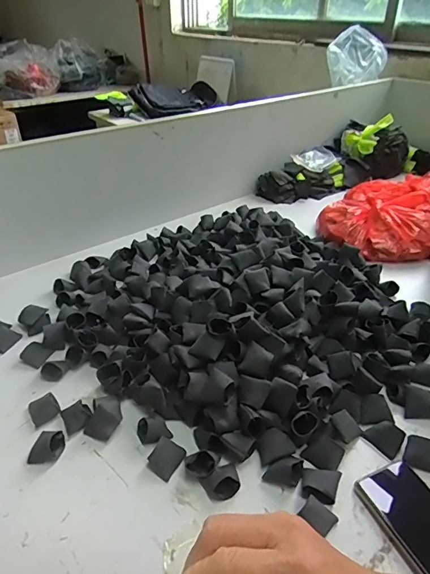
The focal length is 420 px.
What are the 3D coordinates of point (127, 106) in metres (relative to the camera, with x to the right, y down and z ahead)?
(-0.406, -0.835, 1.938)

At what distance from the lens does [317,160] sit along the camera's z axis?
119.7 centimetres

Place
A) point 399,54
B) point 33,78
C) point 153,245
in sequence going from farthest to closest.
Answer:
1. point 33,78
2. point 399,54
3. point 153,245

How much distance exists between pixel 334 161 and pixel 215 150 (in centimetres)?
35.1

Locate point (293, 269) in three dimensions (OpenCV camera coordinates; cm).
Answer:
(13.4, -3.0, 71.7)

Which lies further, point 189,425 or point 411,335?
point 411,335

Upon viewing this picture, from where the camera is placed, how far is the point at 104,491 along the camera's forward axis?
485mm

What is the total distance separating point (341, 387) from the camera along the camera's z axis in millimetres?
568

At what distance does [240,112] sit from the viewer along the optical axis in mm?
1103

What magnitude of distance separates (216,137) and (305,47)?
798 millimetres

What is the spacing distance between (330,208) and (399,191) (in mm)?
176

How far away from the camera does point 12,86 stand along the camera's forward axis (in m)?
2.298

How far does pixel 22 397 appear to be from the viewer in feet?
1.962

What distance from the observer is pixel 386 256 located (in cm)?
88.0

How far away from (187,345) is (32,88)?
232.6 cm

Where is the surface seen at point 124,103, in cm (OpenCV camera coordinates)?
(-41.8, -84.6, 193.4)

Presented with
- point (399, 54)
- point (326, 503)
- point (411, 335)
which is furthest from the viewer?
point (399, 54)

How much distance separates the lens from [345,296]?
2.271ft

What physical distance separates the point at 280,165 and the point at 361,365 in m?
0.739

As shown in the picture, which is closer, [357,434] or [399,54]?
[357,434]

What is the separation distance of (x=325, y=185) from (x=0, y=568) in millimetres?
1084

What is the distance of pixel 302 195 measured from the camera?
3.800 feet
